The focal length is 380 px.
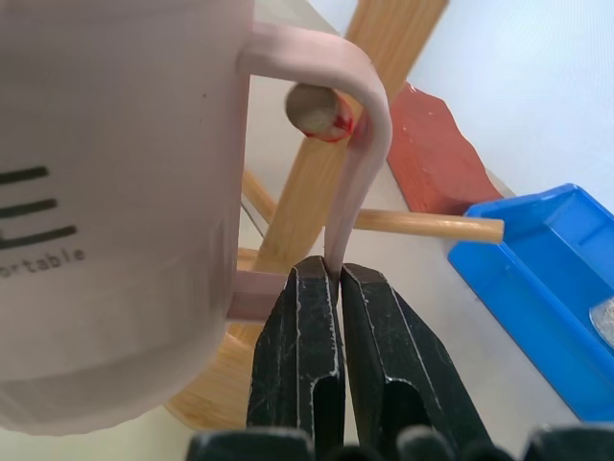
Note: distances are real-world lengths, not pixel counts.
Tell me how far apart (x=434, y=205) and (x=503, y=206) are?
62 millimetres

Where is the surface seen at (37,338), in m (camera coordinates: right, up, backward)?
(-0.048, -0.020, -0.068)

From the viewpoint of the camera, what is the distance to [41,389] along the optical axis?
7.7cm

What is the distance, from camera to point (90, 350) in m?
0.074

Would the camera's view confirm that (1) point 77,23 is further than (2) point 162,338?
No

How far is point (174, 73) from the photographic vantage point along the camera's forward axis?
60 mm

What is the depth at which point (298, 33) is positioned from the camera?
6.7 cm

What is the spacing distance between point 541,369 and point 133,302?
346 millimetres

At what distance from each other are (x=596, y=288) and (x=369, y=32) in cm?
46.7

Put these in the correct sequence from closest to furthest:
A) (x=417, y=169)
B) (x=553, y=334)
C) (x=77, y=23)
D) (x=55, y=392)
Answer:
1. (x=77, y=23)
2. (x=55, y=392)
3. (x=553, y=334)
4. (x=417, y=169)

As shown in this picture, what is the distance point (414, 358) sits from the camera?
0.062 metres

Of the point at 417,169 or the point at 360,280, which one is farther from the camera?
the point at 417,169

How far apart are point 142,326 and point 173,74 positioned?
0.049 metres

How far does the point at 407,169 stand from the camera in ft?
1.339

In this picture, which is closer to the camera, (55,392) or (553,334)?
(55,392)

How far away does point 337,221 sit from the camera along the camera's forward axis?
0.278 feet

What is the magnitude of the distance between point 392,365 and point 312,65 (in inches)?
2.02

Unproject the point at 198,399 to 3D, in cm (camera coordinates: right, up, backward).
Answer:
(-5.5, -8.9, -19.8)

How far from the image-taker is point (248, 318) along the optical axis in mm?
108

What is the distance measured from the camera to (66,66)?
0.170 feet

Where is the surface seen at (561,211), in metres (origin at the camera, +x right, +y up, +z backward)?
(0.319, 0.022, -0.463)

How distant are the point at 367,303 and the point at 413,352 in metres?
0.013

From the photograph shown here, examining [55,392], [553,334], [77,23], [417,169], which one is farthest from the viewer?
[417,169]
